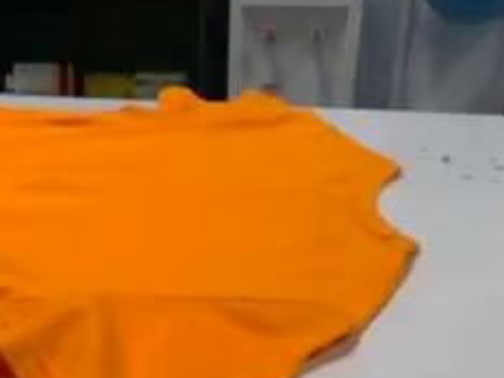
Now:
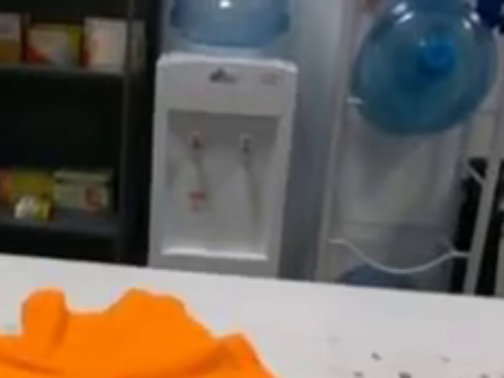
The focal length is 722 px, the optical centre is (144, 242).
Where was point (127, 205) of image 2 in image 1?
hidden
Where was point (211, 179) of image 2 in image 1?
[284, 70]
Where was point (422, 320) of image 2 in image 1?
[464, 129]
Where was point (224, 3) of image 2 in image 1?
out of view
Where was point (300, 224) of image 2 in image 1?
hidden
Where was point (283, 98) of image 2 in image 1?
out of view
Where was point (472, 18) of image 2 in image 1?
out of view
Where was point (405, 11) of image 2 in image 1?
out of view
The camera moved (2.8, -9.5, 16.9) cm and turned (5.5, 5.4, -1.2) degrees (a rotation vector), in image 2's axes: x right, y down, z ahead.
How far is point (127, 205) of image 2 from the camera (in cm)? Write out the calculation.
Match in image 1: hidden, so can't triangulate
Estimated depth ≈ 177.2 cm
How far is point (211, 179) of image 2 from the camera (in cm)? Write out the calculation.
Match in image 1: (284, 70)
Lens distortion: small
Corrected for the turn = (284, 70) rotated by (-5.5, -5.4, 1.2) degrees = (215, 146)
Disparity in y = 146 − 179 = -33 px
Pixels from centre = 146 − 242 = -96 px
Depth = (focal length × move down − pixels from centre × move ahead) / disparity = (722 × (-9.5) − (-96) × 16.9) / (-33) = (-6859 − (-1622.4)) / (-33) = -5236.6 / (-33) = 158.7 cm
